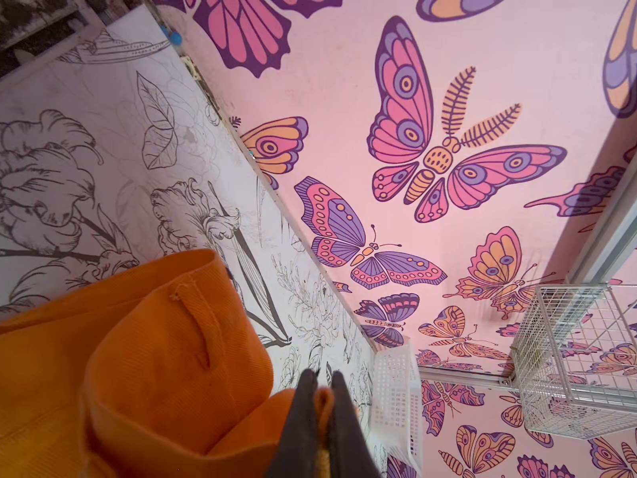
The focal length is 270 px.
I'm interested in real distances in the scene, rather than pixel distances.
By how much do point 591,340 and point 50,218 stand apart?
88.2 centimetres

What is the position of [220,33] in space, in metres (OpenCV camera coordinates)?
(-0.088, -0.174, 0.240)

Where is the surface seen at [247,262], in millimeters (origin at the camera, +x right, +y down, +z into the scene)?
(-78, 24, 295)

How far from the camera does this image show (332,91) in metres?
0.265

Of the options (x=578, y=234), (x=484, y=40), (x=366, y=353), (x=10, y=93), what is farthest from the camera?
(x=366, y=353)

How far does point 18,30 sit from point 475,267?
1.806ft

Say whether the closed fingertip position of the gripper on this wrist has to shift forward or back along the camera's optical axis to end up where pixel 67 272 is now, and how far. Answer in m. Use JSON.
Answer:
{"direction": "forward", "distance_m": 0.058}

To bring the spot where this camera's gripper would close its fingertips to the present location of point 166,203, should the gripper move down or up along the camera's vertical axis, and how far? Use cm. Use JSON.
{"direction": "up", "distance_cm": 7.5}

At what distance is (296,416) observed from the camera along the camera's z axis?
73 mm

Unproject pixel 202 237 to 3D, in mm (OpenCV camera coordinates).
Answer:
(-103, -1, 240)

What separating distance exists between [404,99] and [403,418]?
664mm

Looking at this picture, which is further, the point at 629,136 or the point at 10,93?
the point at 629,136

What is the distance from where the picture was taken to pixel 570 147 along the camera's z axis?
0.869 ft

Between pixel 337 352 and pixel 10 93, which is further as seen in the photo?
pixel 337 352

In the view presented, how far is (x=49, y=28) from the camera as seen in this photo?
164mm

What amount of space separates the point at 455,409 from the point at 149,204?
106.6 centimetres

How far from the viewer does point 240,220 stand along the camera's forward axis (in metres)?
0.288

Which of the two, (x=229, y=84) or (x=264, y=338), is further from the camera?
(x=264, y=338)

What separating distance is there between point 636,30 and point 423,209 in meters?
0.225

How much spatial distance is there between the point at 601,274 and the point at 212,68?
523 mm

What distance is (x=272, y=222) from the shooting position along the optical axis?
34.3cm

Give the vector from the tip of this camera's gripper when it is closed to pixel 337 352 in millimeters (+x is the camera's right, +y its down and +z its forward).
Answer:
(33, 154, 422)

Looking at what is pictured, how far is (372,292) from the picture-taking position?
58.8 cm

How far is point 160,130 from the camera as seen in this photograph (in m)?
0.209

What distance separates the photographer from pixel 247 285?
29.3 centimetres

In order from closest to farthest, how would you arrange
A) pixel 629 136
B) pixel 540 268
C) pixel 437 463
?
1. pixel 629 136
2. pixel 540 268
3. pixel 437 463

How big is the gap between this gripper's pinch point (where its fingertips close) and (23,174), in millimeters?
177
